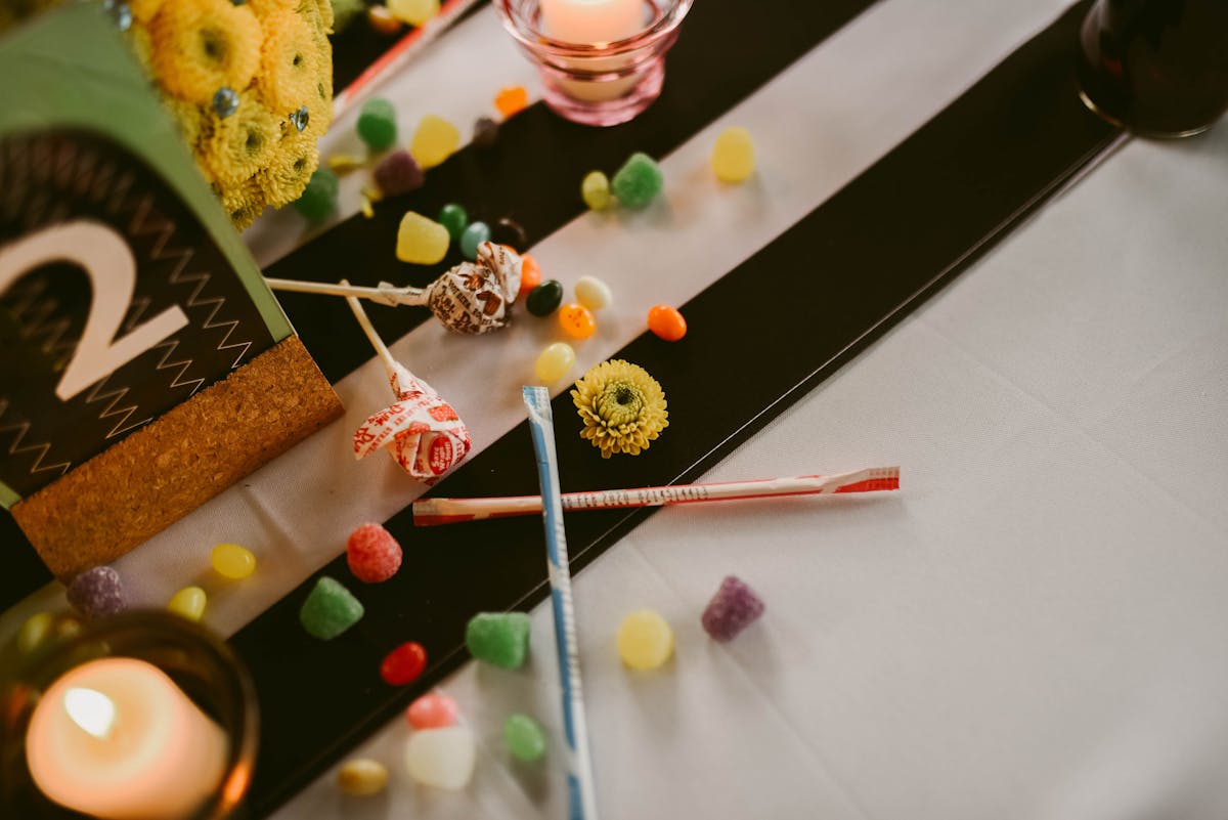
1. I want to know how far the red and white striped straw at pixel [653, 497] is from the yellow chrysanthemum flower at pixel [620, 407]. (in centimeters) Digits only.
3.0
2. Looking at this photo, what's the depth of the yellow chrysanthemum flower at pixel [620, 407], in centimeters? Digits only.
39.6
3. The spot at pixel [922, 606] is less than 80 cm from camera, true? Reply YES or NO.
YES.
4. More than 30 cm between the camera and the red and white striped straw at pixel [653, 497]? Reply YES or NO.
YES.
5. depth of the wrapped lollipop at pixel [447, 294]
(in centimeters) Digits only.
41.3
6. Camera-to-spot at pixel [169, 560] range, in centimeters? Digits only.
38.9
